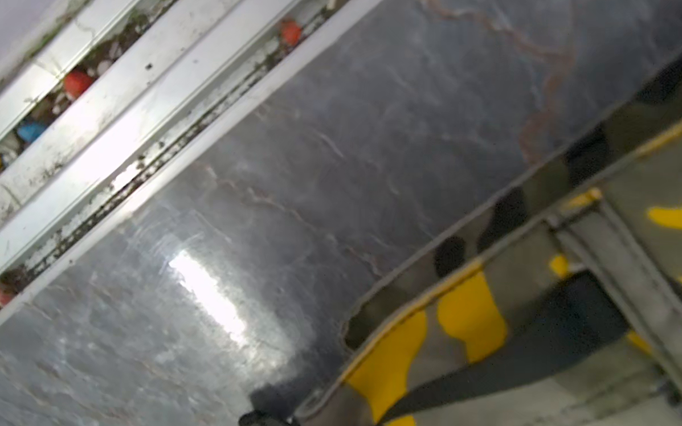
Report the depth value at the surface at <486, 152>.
0.107m
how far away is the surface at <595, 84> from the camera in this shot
0.105m
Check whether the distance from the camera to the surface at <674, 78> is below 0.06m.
no
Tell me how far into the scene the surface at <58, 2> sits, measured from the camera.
0.133m
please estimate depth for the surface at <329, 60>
0.099m
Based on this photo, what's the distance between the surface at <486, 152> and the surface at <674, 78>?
0.047m
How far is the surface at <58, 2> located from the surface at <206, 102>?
0.068m
